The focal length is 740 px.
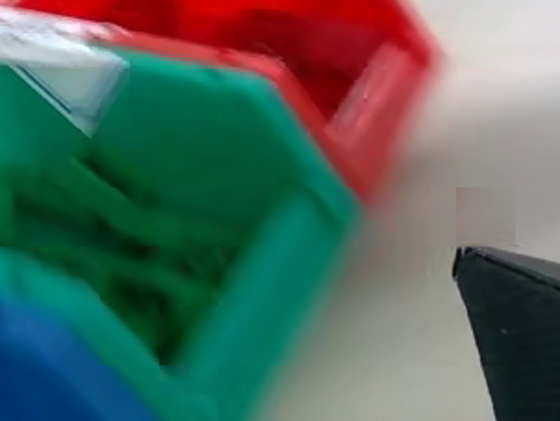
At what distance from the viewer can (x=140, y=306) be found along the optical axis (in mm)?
256

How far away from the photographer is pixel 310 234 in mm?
256

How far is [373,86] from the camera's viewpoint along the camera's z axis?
1.040 ft

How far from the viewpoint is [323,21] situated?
0.352 m

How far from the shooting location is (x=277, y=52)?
369 mm

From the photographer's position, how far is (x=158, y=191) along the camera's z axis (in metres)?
0.285

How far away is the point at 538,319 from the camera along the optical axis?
0.087m

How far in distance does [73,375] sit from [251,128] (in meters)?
0.117

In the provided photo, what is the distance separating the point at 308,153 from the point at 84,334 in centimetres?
11.3

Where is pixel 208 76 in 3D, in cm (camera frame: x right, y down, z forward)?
(-2.5, -4.6, 25.2)

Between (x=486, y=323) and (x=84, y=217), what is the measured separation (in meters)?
0.217

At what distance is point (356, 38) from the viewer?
1.144ft

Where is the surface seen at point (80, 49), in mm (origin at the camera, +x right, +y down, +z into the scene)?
(-77, -63, 277)

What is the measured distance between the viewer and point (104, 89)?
27.2 centimetres

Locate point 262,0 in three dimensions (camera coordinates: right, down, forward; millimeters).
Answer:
(-9, -103, 363)
